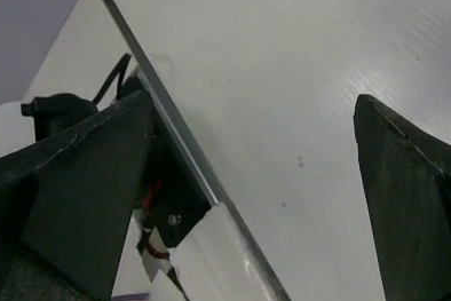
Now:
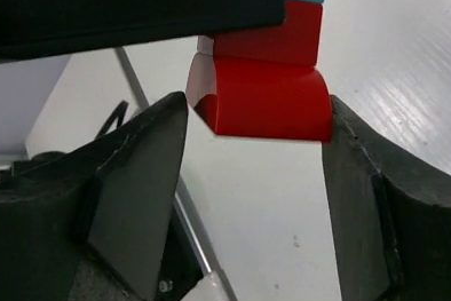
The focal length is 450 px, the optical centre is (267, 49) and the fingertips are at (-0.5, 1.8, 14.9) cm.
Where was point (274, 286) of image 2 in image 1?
[281, 204]
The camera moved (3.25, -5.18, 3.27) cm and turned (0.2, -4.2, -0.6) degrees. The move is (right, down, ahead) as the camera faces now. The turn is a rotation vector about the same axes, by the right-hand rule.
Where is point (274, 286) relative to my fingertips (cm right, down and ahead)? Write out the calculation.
Match in image 1: (281, 204)
Lens distortion: small
With the camera's turn undone = (281, 204) rotated by (-0.2, 4.2, 0.6) degrees = (313, 207)
Disparity in y = 207 - 286 = -79 px
Pixels from centre = 207 - 49 = 158 px
Depth = (focal length * move down - pixels from centre * move ahead) / disparity = (450 * (-5.18) - 158 * 3.27) / (-79) = (-2331 - 516.66) / (-79) = -2847.66 / (-79) = 36.0 cm
Right of the camera ~ 0.5 cm
Down from the camera ~ 19.1 cm
From the fingertips = (right, down, depth) - fingertips = (0.5, 19.1, 36.0) - (-0.5, 1.8, 14.9) = (1.0, 17.3, 21.1) cm
If I closed now, would that point be between the fingertips? no
